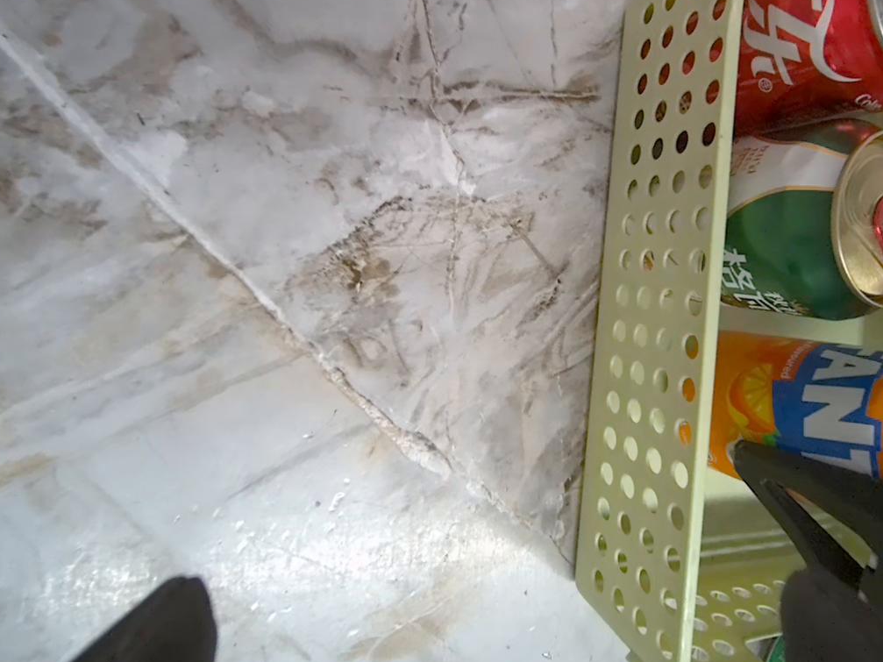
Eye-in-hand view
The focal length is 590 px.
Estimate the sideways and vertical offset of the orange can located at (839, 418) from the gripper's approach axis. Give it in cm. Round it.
right: 13, down: 6

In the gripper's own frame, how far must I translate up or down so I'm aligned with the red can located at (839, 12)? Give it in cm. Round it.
up: 7

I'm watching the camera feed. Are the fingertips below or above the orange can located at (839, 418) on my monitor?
below

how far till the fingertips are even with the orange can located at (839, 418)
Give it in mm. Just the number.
108

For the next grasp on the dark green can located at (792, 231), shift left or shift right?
right

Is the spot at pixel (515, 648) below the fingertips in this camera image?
yes

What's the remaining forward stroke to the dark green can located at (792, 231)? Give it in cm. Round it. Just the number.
11

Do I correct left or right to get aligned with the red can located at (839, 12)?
right

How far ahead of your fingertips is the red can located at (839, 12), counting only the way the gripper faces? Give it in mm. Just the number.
140

